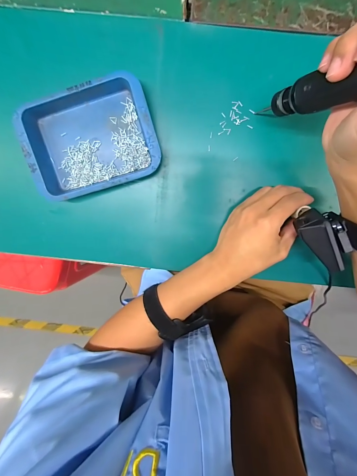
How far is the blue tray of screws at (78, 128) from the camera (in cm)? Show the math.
Edge pixels: (24, 155), (151, 117)
Physical size ~ 16.3 cm
Apparent size = sqrt((151 - 24)**2 + (155 - 117)**2) = 133 px
Focal length ~ 230 px
Distance from the camera = focal length * physical size / apparent size = 230 * 16.3 / 133 = 28.2 cm
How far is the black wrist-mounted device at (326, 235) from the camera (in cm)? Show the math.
Edge pixels: (295, 212), (344, 270)
Physical size ~ 7.9 cm
Apparent size = sqrt((344 - 295)**2 + (270 - 212)**2) = 76 px
Distance from the camera = focal length * physical size / apparent size = 230 * 7.9 / 76 = 23.9 cm
